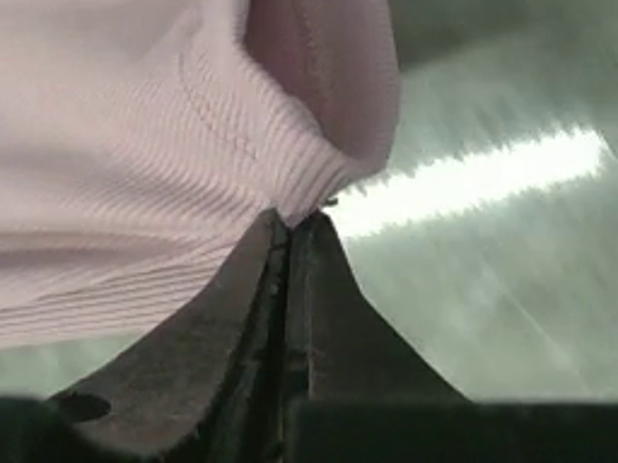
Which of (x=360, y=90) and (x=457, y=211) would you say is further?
(x=457, y=211)

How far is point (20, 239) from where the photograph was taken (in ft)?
0.680

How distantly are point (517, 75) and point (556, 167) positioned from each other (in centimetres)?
2.0

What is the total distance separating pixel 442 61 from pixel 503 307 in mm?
56

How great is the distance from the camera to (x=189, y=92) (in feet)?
0.570

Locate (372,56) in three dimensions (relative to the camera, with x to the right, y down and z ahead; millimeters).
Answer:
(11, -31, 165)

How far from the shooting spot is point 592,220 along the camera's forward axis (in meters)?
0.189

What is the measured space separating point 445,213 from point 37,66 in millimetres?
89

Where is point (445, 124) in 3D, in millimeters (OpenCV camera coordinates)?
(28, -22, 193)

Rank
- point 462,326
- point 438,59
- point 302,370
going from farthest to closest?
point 462,326 → point 438,59 → point 302,370

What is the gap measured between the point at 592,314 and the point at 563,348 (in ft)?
0.036

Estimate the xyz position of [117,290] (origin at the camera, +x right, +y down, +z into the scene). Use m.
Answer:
(-0.041, 0.012, 0.205)

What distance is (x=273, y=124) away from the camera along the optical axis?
0.526ft

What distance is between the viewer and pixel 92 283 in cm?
20.6

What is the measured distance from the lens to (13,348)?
251 mm

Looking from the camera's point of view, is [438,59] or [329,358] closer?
[329,358]

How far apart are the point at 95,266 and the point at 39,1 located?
0.056m

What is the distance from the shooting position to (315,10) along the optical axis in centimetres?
16.2

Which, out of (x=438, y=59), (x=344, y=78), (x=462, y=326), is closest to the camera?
(x=344, y=78)

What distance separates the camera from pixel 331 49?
163 mm

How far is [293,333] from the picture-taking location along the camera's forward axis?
0.098 metres

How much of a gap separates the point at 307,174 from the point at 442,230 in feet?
0.191
